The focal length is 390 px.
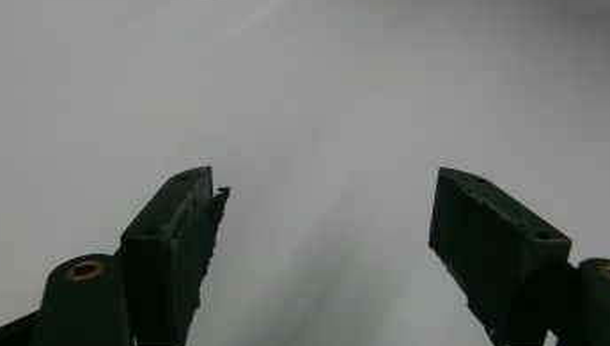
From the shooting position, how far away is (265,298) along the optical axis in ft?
0.550

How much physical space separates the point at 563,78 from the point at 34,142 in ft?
1.078

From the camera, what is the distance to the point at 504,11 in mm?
300

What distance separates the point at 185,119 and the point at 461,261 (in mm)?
174

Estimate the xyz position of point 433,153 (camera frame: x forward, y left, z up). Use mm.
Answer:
(219, -72, 11)

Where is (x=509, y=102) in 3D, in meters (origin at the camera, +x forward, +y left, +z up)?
(0.247, -0.129, 0.045)

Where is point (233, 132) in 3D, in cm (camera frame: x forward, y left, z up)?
(21.6, 4.1, 2.3)

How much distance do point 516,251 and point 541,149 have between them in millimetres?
186

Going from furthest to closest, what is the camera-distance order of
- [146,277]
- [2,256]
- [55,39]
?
[55,39], [2,256], [146,277]

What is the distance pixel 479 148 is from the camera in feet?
0.734

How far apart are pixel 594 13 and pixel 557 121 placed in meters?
0.136

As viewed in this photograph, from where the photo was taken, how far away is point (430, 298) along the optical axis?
0.570 ft

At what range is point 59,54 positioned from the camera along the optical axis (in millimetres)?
240

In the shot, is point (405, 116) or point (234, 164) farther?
point (405, 116)

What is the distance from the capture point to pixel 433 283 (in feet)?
0.584

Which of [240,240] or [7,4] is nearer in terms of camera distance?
[240,240]

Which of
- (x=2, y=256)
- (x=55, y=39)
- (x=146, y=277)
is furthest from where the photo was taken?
(x=55, y=39)

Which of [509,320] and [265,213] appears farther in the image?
[265,213]

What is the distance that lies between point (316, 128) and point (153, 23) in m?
0.142

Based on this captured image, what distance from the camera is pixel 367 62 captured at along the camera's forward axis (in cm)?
25.6

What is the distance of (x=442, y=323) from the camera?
0.168 m

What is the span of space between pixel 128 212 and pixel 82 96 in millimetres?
87

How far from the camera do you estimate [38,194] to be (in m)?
0.186
